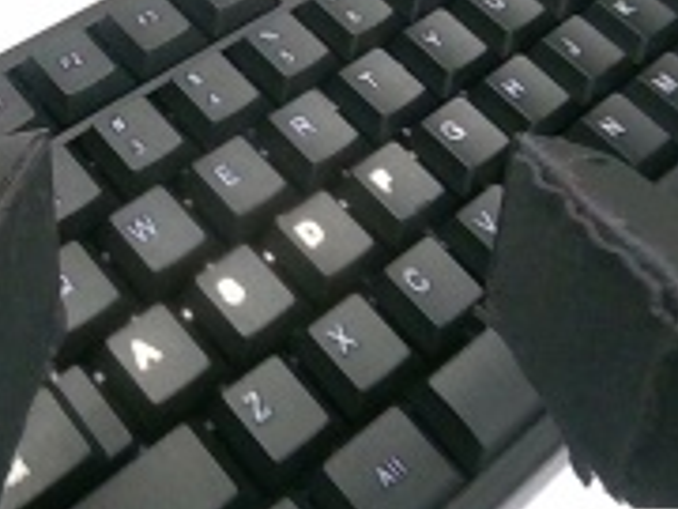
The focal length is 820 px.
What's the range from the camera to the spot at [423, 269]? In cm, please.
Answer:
15.0 centimetres
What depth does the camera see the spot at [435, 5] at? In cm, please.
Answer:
18.6 centimetres
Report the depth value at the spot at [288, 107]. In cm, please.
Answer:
16.1 centimetres
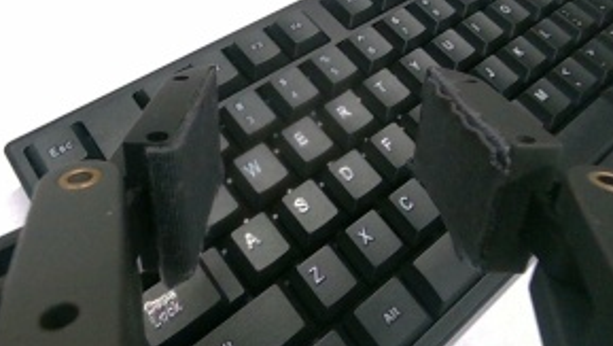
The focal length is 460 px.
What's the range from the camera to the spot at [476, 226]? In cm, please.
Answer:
8.9 centimetres
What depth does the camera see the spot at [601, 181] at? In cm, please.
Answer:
7.8 centimetres
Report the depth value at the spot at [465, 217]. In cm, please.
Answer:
9.4 centimetres
